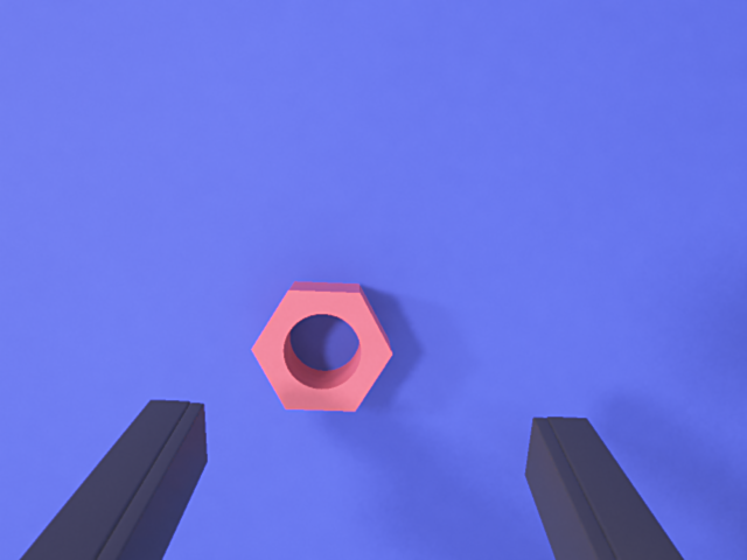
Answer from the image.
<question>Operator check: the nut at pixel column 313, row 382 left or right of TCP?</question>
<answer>left</answer>
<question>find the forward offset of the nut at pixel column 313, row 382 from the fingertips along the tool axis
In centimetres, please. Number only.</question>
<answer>3.2</answer>
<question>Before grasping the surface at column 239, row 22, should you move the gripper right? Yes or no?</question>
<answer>No.</answer>
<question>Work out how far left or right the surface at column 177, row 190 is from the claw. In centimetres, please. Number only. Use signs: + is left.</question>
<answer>+4.3</answer>
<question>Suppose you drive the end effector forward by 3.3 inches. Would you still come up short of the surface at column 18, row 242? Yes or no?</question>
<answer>No.</answer>
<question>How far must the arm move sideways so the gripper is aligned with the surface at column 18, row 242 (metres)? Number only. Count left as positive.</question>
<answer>+0.079</answer>
